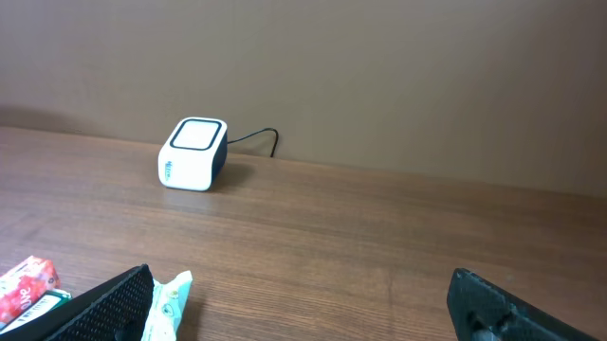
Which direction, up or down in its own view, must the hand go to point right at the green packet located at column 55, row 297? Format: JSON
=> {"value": "down"}
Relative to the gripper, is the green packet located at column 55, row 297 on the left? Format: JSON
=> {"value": true}
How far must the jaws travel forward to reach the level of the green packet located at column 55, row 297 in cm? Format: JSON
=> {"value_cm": 11.8}
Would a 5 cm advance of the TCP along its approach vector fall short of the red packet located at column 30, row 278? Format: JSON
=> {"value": true}
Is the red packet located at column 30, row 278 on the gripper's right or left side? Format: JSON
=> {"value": "left"}
